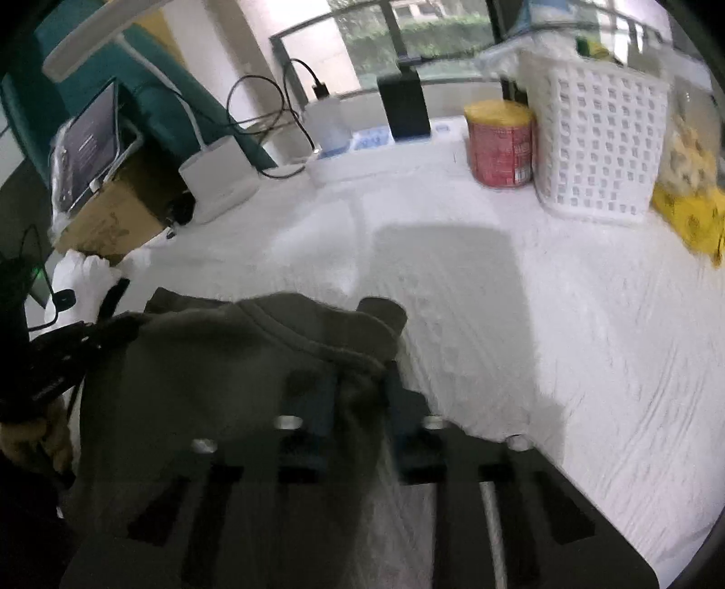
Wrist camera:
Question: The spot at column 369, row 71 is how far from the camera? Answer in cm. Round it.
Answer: approx. 135cm

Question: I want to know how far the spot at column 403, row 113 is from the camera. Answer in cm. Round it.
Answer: approx. 21cm

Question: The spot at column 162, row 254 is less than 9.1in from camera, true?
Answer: no

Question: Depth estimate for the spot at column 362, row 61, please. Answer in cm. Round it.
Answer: approx. 129cm

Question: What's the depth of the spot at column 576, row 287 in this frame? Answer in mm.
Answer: approx. 123mm

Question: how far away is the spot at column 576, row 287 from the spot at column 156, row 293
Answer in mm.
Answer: approx. 340mm

